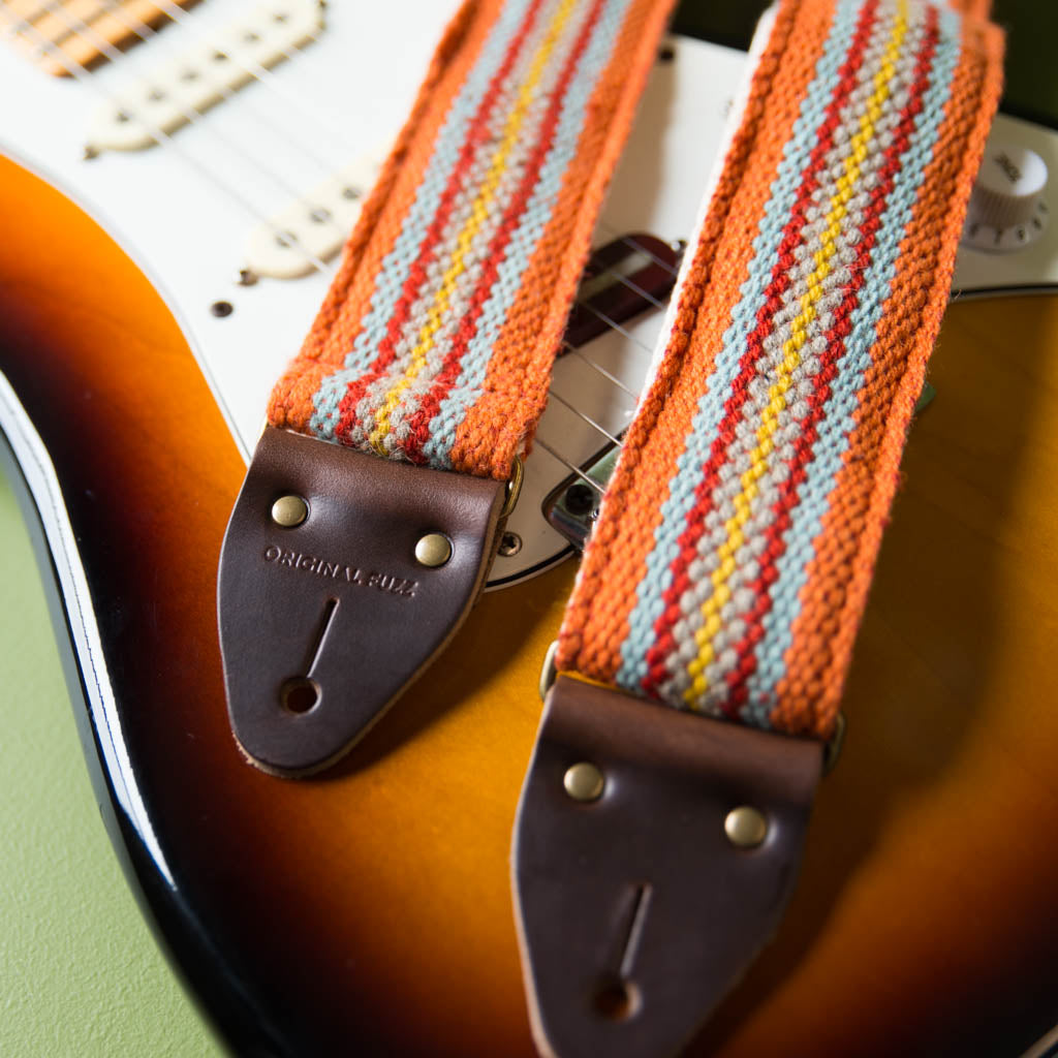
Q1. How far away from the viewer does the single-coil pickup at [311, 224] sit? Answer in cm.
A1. 39.9 cm

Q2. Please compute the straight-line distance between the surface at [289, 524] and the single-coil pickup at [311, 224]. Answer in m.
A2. 0.102 m

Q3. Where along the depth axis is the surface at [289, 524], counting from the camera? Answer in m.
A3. 0.336 m

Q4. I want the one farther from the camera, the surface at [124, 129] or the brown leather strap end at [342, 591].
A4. The surface at [124, 129]

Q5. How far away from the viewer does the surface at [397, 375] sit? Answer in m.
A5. 0.351 m

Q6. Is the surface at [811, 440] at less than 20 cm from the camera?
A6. No

